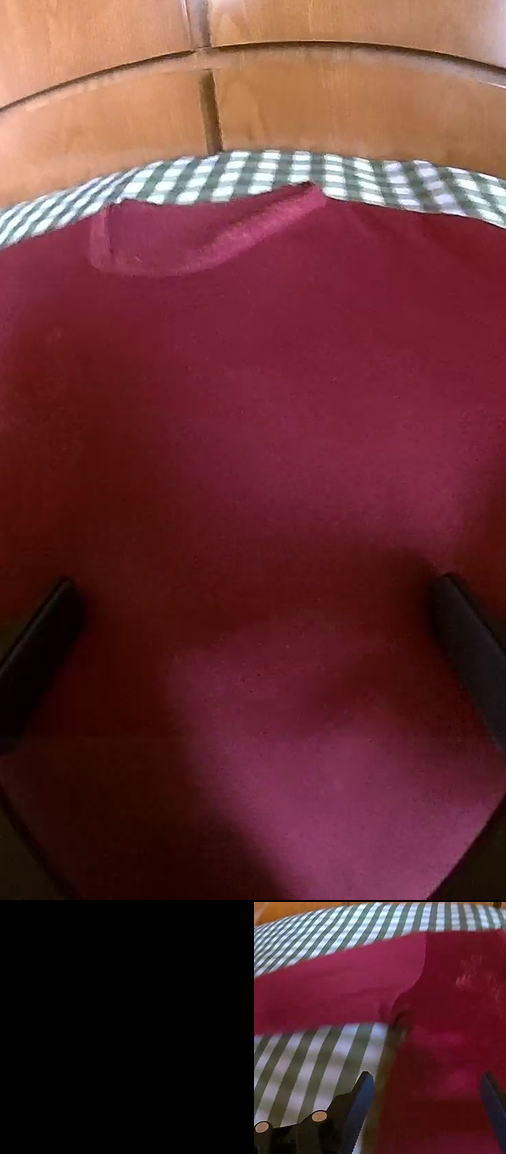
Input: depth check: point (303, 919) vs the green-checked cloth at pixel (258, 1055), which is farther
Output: Point (303, 919).
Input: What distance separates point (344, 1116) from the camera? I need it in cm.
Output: 7.9 cm.
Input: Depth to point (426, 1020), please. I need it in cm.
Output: 18.9 cm.
